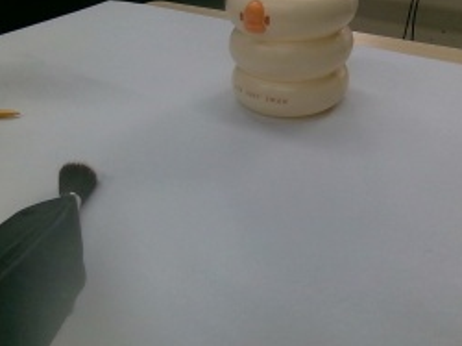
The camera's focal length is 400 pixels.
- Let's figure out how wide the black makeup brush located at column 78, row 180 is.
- roughly 0.9 in
